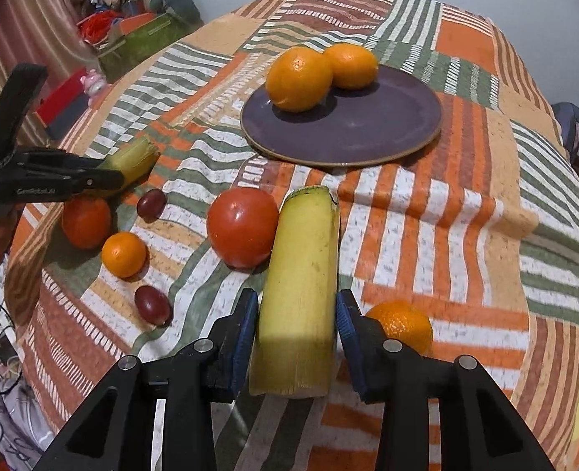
range to the purple plate at <367, 129> ... 200 mm
depth to point <168, 289> ... 146 mm
closer one (point <277, 37>, the red fruit at <86, 221>) ... the red fruit at <86, 221>
camera range to point <343, 389> ... 104 mm
distance from point <343, 389> to point <508, 283> ... 129 mm
the red tomato at <242, 231> depth (from camera) ... 135 mm
the purple plate at <367, 129> to point <168, 289> dist ... 196 mm
depth of point <273, 73> ... 204 mm
